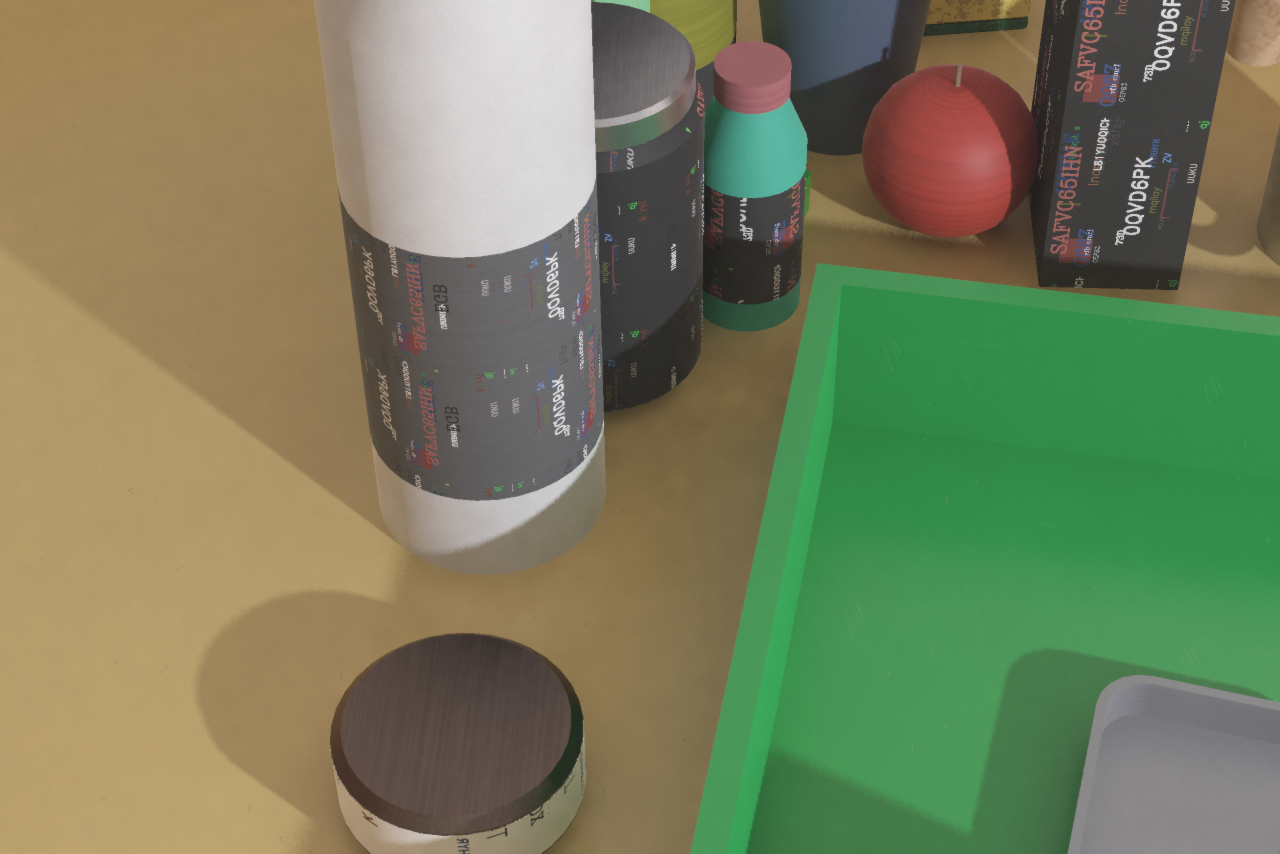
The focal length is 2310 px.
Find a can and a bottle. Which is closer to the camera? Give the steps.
Can: at (459, 749), depth ≈ 76.4 cm
Bottle: at (752, 190), depth ≈ 91.0 cm
Depths: 76.4 < 91.0
Closer: can
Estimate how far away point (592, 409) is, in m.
0.843
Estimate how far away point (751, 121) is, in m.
0.896
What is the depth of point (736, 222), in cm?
92.2
